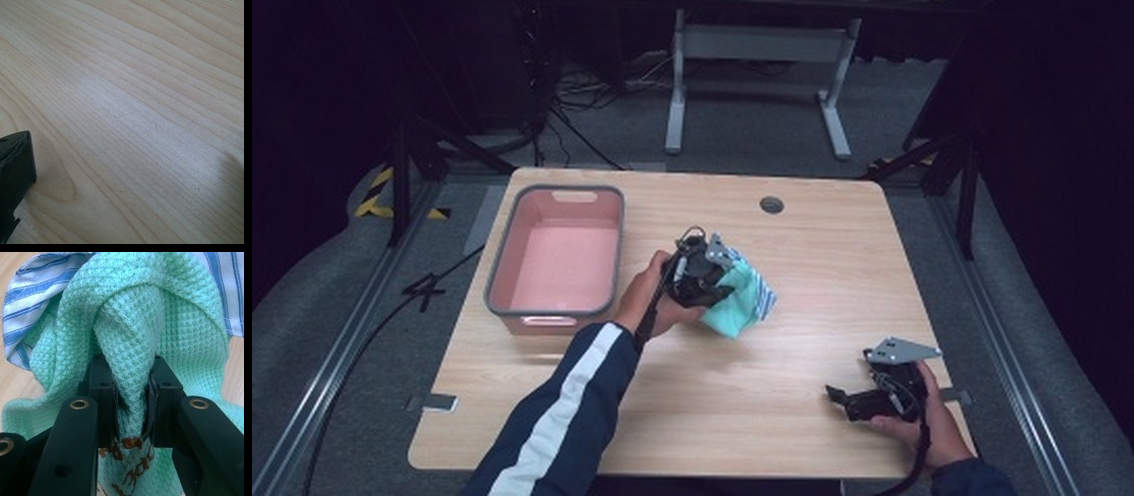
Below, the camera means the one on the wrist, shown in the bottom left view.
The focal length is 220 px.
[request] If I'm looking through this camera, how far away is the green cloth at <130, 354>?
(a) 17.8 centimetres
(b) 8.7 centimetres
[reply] (b) 8.7 centimetres
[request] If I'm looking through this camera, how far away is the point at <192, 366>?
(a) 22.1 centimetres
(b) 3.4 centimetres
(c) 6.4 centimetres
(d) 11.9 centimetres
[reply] (d) 11.9 centimetres
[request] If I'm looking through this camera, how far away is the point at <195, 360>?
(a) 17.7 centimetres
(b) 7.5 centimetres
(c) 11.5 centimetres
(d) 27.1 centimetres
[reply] (c) 11.5 centimetres
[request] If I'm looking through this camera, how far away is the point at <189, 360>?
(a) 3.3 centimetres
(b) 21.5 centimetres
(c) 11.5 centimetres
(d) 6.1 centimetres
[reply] (c) 11.5 centimetres
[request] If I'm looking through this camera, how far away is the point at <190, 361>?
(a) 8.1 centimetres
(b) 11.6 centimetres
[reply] (b) 11.6 centimetres
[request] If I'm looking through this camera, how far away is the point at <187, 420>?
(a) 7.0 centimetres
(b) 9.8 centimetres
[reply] (a) 7.0 centimetres
